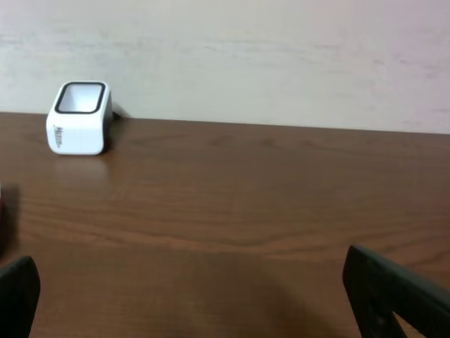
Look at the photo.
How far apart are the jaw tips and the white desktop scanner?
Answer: About 41.7 centimetres.
